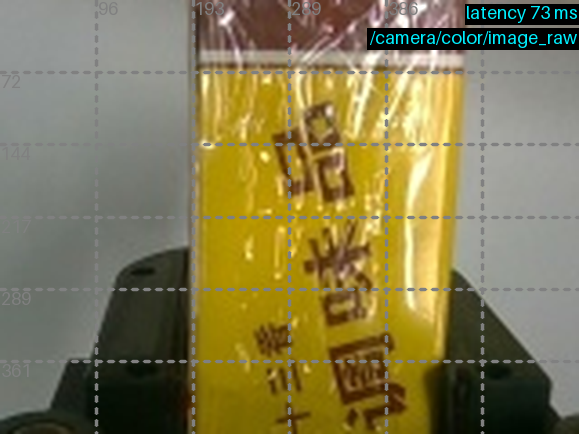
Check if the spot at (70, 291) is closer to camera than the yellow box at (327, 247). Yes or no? No.
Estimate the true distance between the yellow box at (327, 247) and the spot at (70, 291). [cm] About 17.9 centimeters.
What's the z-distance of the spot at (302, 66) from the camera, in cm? About 8.3 centimeters.
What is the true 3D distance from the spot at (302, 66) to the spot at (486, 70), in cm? About 18.2 centimeters.
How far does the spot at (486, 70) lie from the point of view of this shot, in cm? About 25.3 centimeters.
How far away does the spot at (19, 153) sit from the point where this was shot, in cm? About 24.1 centimeters.
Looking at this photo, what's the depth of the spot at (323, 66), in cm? About 8.3 centimeters.
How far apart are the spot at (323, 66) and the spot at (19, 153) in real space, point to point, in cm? About 18.0 centimeters.
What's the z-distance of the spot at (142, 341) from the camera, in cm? About 8.4 centimeters.
